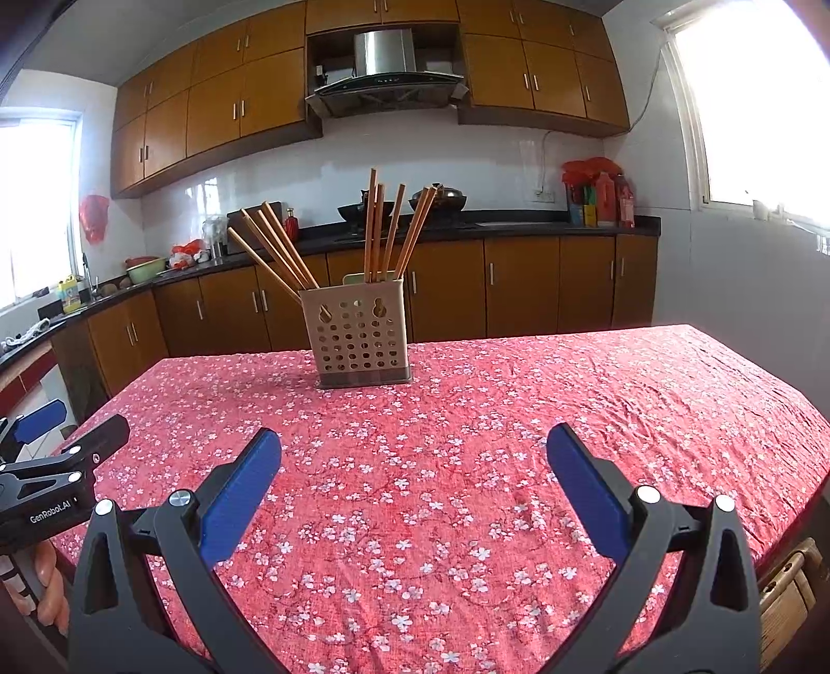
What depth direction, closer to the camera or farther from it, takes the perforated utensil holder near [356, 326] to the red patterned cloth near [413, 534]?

Closer

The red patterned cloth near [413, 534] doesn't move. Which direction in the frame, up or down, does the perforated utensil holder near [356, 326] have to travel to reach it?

Down

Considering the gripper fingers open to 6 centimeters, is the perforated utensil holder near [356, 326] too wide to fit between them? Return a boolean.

True

